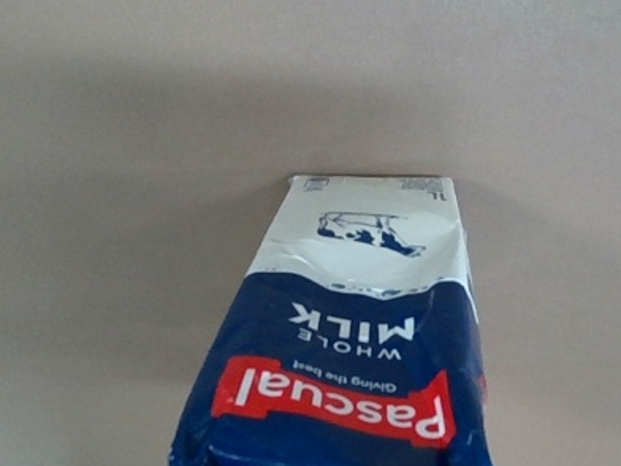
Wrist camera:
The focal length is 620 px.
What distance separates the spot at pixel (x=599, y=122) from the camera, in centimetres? about 26.8 cm
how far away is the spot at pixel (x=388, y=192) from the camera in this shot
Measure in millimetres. about 264 mm
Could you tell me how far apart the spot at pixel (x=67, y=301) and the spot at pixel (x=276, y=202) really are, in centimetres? about 12.4 cm
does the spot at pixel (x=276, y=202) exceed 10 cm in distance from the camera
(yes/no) yes
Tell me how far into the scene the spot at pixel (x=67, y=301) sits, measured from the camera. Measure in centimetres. about 32.8 cm
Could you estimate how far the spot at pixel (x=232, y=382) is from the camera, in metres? about 0.137 m
